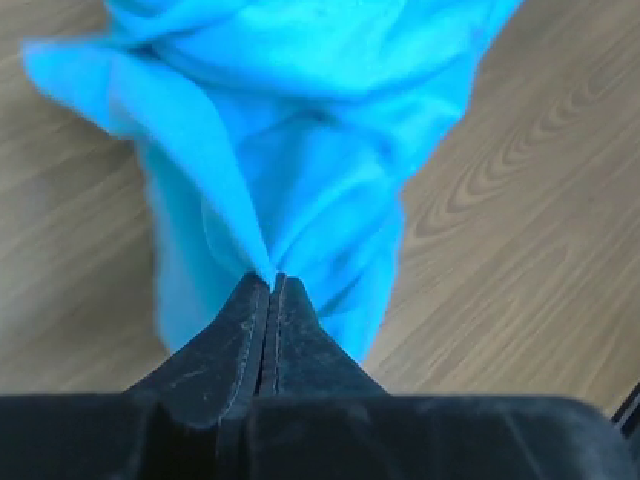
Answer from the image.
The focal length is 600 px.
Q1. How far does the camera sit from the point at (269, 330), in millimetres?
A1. Estimated at 105 millimetres.

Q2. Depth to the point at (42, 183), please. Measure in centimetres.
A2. About 27.6 centimetres from the camera.

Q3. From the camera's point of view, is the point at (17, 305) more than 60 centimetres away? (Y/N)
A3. N

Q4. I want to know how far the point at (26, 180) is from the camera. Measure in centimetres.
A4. 27.3 centimetres from the camera.

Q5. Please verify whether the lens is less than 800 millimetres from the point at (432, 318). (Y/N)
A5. Y

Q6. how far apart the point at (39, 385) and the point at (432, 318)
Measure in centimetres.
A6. My estimate is 21.7 centimetres.

